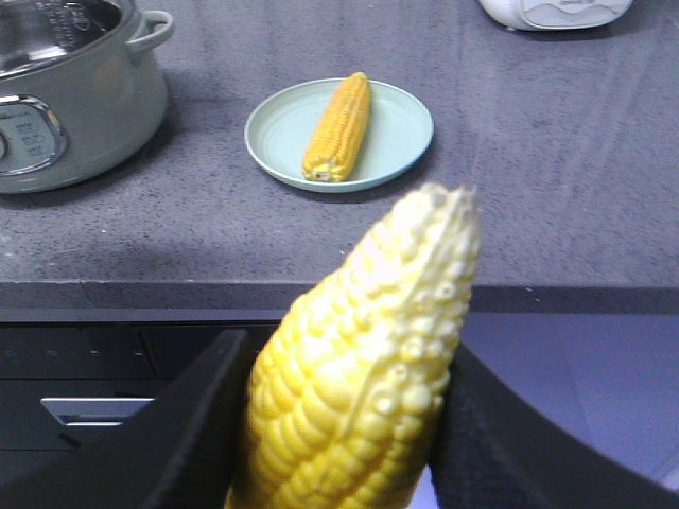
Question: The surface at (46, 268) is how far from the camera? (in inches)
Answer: about 18.3 in

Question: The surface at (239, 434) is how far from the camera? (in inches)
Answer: about 3.6 in

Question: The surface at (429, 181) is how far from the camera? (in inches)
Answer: about 20.0 in

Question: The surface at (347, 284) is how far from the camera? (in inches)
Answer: about 3.7 in

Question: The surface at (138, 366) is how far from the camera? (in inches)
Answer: about 22.5 in

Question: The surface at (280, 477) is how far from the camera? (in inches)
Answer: about 3.7 in

